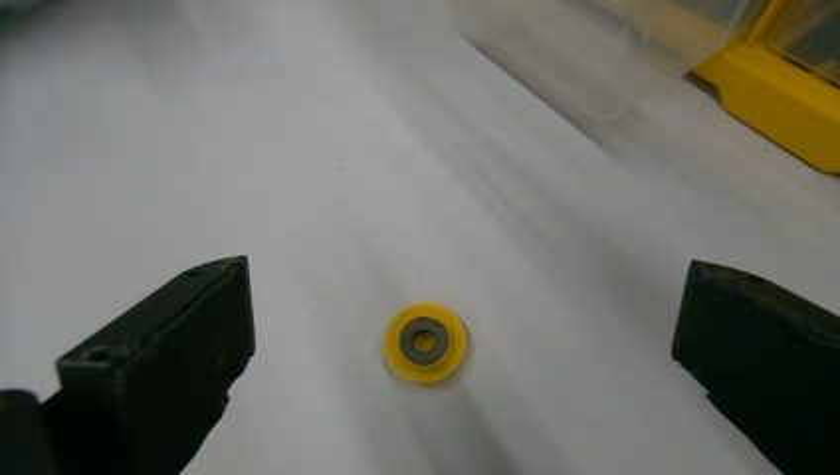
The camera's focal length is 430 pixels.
For a 2 in opening, is the small yellow wheel narrow enough? Return a boolean. True
From this vantage point, how far off is the small yellow wheel (inches)? A rough figure will do. Relative to the camera, the small yellow wheel sits at a depth of 6 in.
